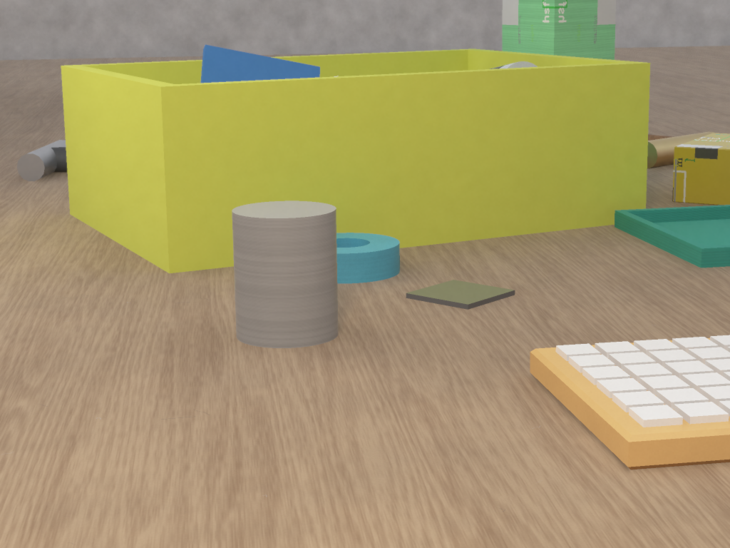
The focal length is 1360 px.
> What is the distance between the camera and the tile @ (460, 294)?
31.4 inches
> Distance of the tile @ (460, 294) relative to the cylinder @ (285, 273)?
5.7 inches
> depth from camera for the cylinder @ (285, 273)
27.1 inches
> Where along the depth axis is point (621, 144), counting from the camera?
40.1 inches
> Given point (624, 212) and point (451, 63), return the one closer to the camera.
point (624, 212)
